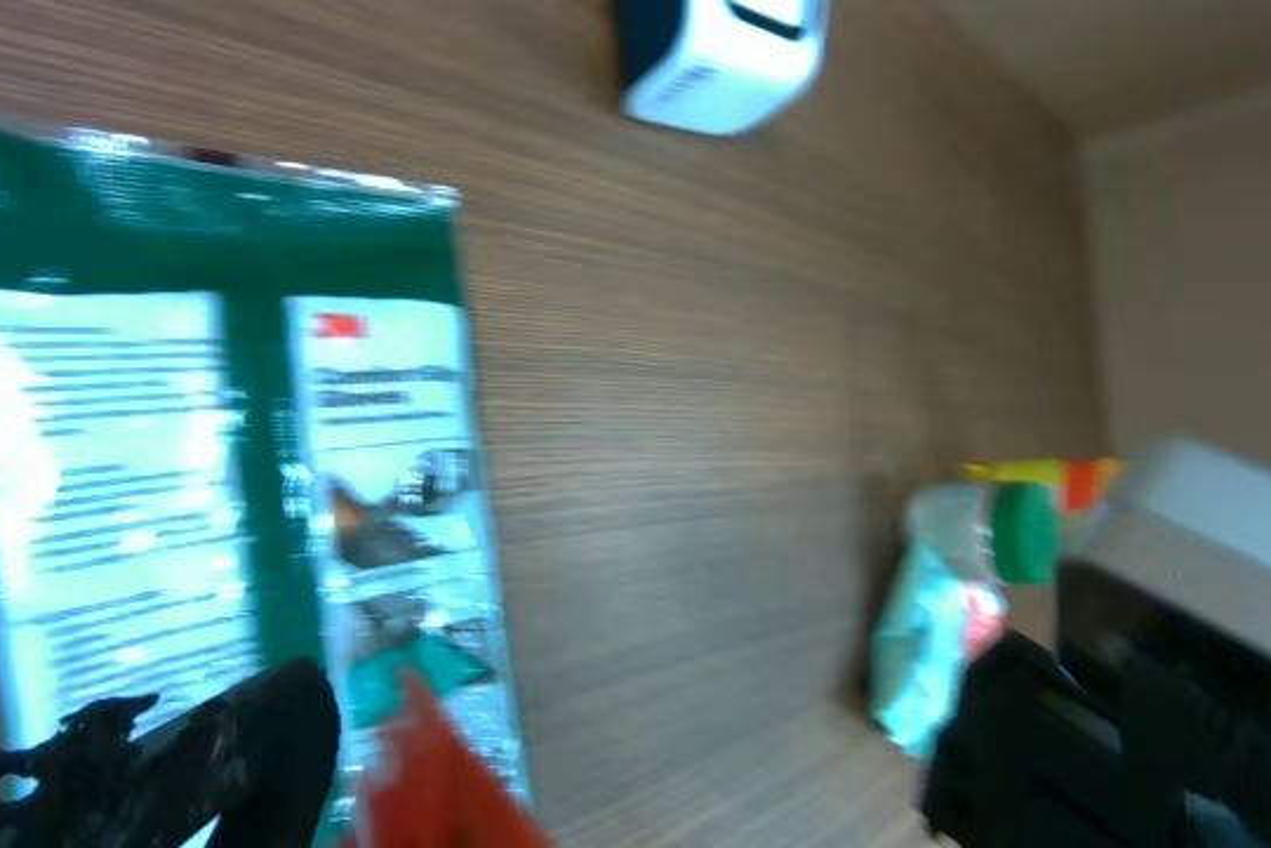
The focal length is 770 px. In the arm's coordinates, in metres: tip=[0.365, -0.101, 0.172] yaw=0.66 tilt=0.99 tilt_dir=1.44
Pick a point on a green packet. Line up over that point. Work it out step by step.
Green packet: pixel (238, 517)
Going straight down, the gripper lands at: (275, 615)
Gap right in the image ≈ -0.012 m
Gap up in the image ≈ 0.027 m
Image right, in the arm's axes = (cos(yaw), sin(yaw)) = (cos(0.66), sin(0.66)) = (0.790, 0.613)
Image up, in the arm's axes = (-sin(yaw), cos(yaw)) = (-0.613, 0.790)
Move = gap right * image right + gap up * image up = -0.012 * (0.790, 0.613) + 0.027 * (-0.613, 0.790) = (-0.026, 0.014) m
Goal = tip + move = (0.365, -0.101) + (-0.026, 0.014) = (0.339, -0.087) m
Distance to move = sqrt((-0.026)^2 + 0.014^2) = 0.030 m
Lined up before the move (within 0.02 m)? 0.030 >= 0.02, so no
